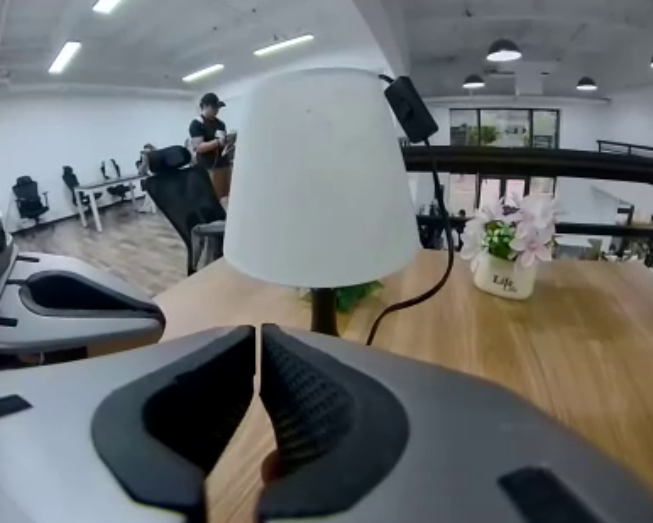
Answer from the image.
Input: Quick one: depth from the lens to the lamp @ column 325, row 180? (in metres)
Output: roughly 0.195 m
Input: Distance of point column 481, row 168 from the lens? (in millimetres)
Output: roughly 733 mm
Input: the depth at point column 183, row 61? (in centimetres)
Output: roughly 456.3 cm
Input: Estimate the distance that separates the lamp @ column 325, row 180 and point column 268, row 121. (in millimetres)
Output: roughly 72 mm
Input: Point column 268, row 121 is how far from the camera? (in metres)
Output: roughly 0.190 m
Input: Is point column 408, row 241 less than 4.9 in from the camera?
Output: no
